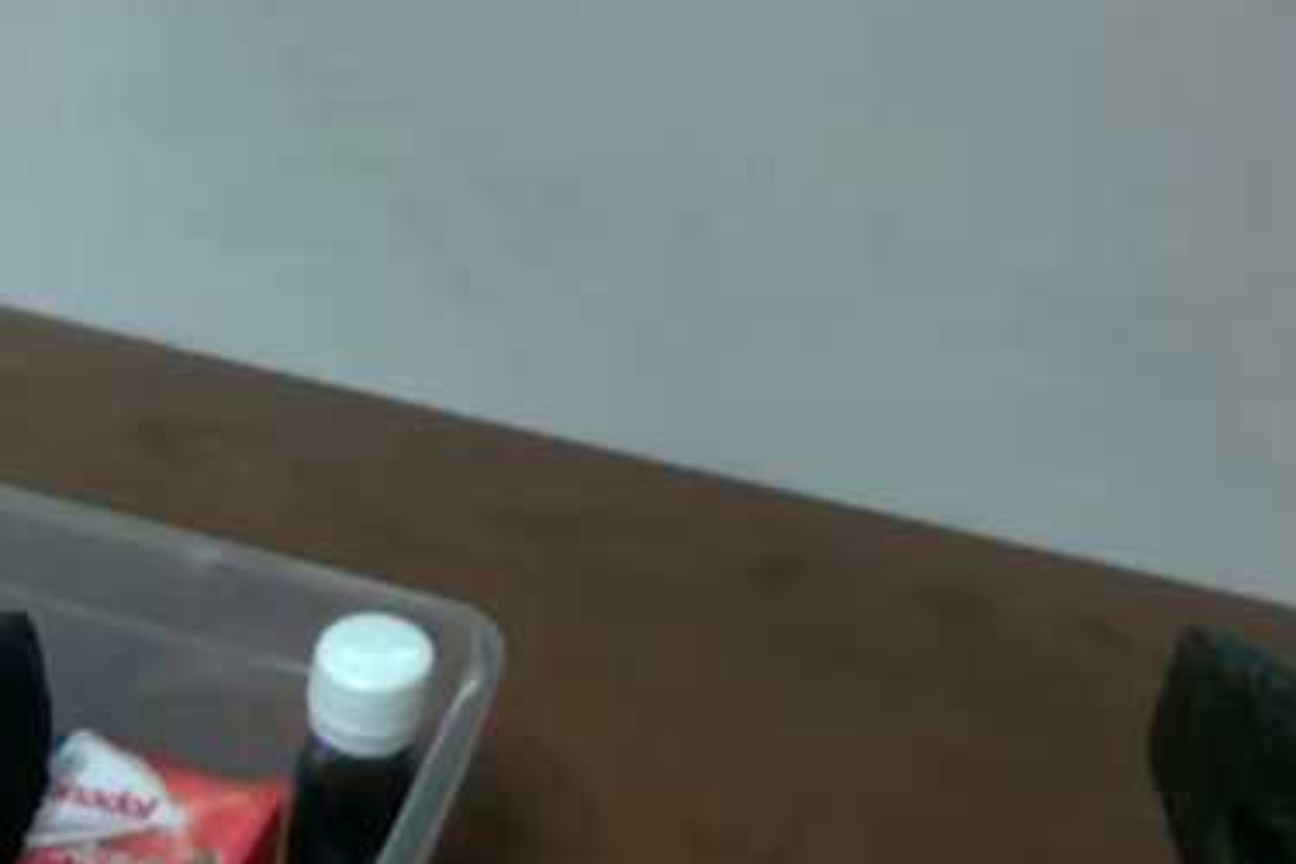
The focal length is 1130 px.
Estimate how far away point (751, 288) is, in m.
0.625
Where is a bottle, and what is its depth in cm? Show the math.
Location: (374, 648)
Edges: (298, 765), (407, 783)
Apparent size = √((407 - 298)² + (783 - 765)²) = 110 px
Actual size ≈ 2.8 cm
Distance = focal length · actual size / apparent size = 1130 · 2.8 / 110 = 28.8 cm
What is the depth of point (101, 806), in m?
0.315
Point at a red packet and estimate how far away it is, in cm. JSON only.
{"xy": [150, 844], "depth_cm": 30.5}
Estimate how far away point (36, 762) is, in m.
0.094
